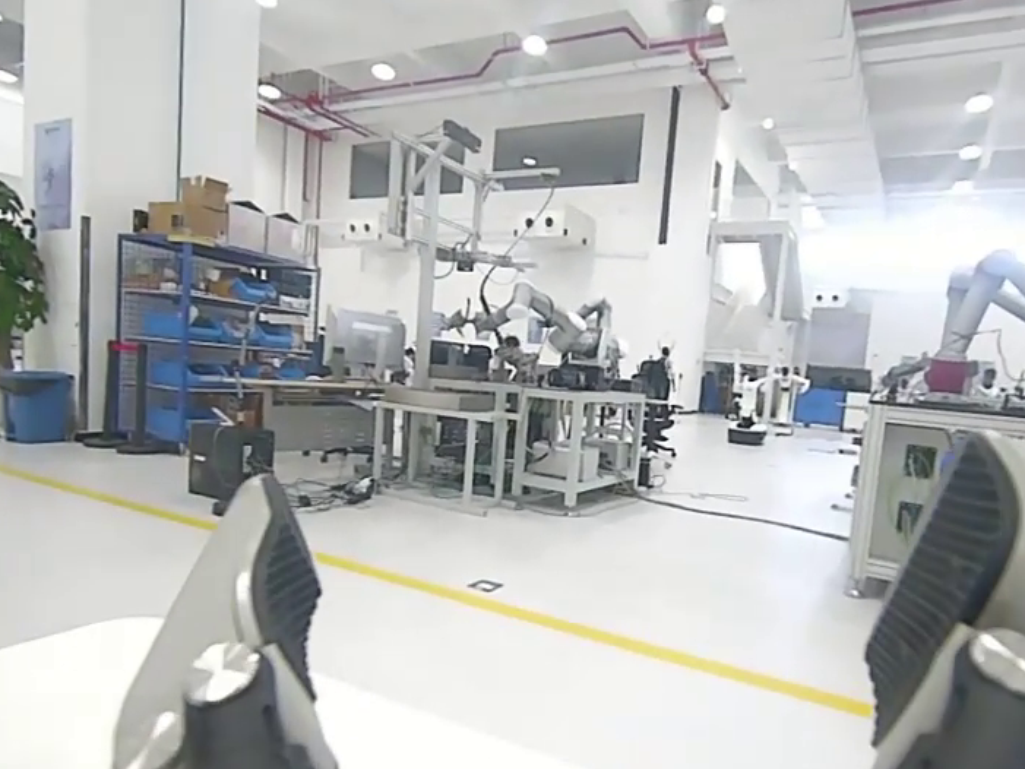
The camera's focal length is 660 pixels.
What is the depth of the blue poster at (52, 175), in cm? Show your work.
Real span: about 71.1 cm
Opposite edges: (51, 230), (54, 120)
Span in pixels = sqrt((54 - 51)^2 + (230 - 120)^2) = 110 px
Distance from the camera = focal length * real span / span in pixels = 660 * 71.1 / 110 = 426.6 cm
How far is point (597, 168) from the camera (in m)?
6.544
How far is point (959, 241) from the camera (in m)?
6.035
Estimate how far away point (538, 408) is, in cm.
448.3
